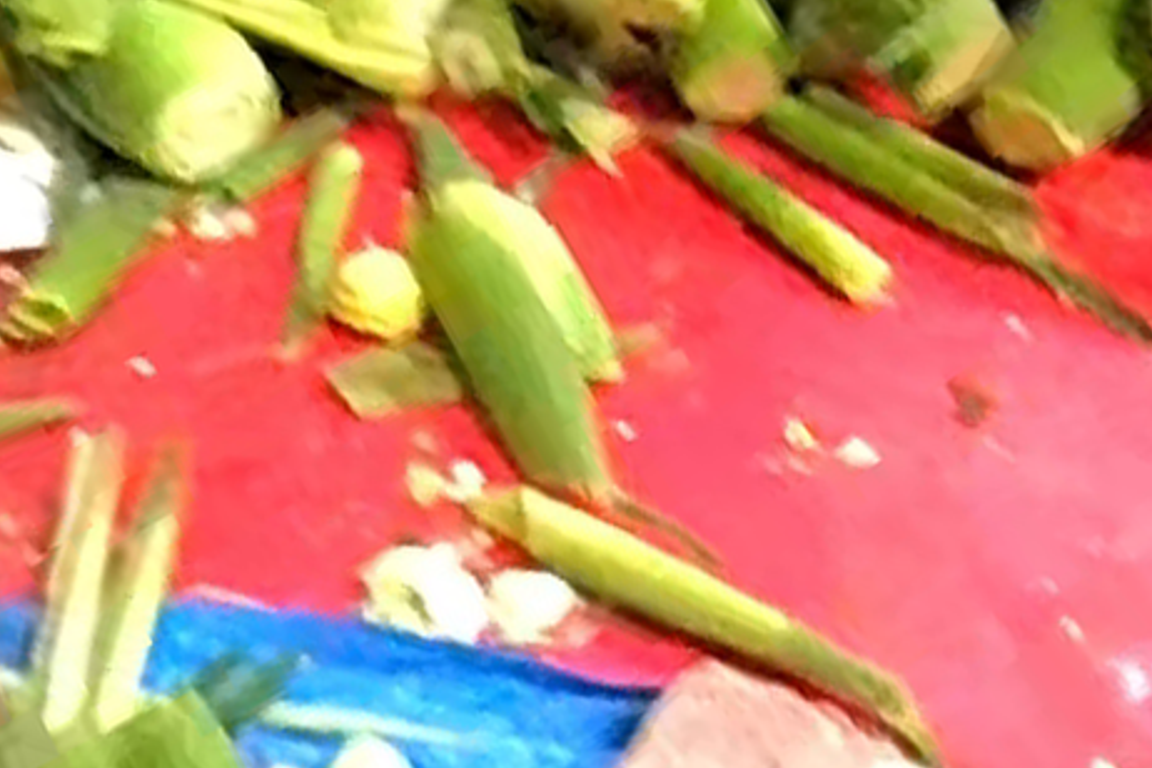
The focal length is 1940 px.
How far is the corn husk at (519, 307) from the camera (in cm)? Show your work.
Endpoints: (403, 111), (601, 505)
Real span ≈ 17.5 cm
Apparent span = sqrt((601 - 403)^2 + (505 - 111)^2) = 441 px
Depth = focal length * real span / apparent span = 1940 * 17.5 / 441 = 77.0 cm
